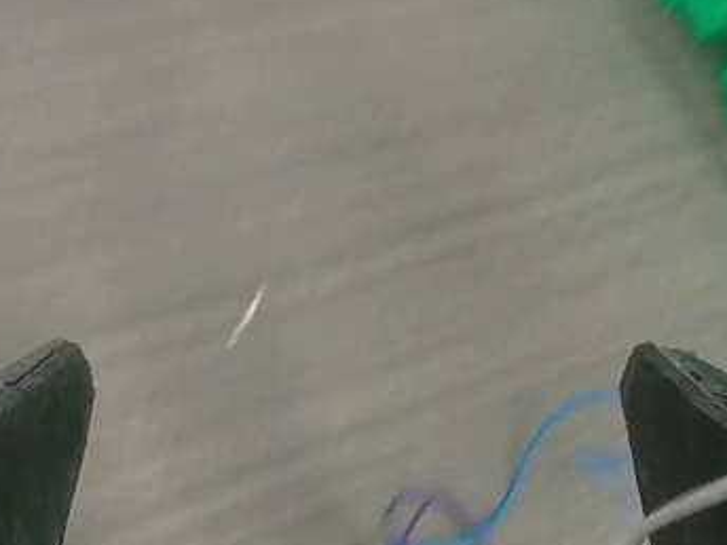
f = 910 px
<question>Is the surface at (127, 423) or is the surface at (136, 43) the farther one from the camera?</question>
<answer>surface at (136, 43)</answer>
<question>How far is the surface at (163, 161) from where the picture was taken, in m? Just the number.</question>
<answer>0.366</answer>
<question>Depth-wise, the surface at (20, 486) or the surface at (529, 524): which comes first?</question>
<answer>surface at (20, 486)</answer>
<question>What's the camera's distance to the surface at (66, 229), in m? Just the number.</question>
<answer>0.347</answer>
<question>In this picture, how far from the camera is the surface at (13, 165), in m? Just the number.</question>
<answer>0.352</answer>
